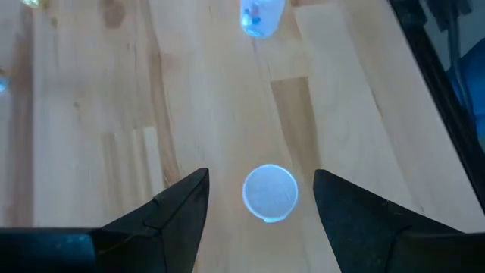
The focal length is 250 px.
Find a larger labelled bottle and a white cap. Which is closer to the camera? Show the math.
Larger labelled bottle: at (261, 11), depth ≈ 18.3 cm
White cap: at (270, 188), depth ≈ 11.6 cm
Compare the depths: 11.6 < 18.3
Closer to the camera: white cap
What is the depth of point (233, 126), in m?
0.189
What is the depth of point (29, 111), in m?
0.183
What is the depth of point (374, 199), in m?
0.077
